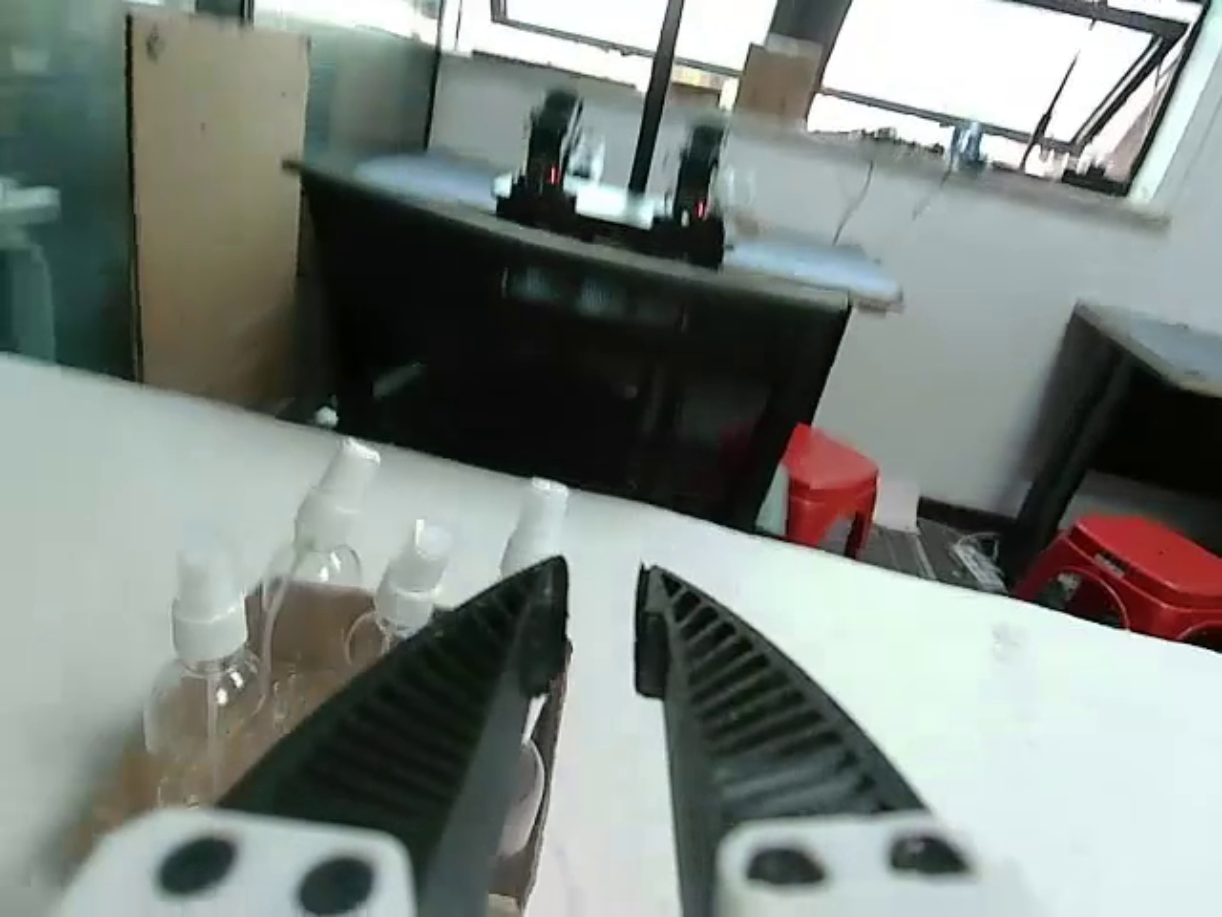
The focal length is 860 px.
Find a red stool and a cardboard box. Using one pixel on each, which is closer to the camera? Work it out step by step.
Red stool: at (1159, 581), depth ≈ 139.5 cm
Cardboard box: at (783, 75), depth ≈ 187.6 cm
Compare the depths: 139.5 < 187.6
Closer to the camera: red stool
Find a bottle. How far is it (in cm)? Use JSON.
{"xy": [405, 600], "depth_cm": 31.8}
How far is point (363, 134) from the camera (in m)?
1.773
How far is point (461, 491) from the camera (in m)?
0.641
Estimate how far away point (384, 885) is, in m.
0.072
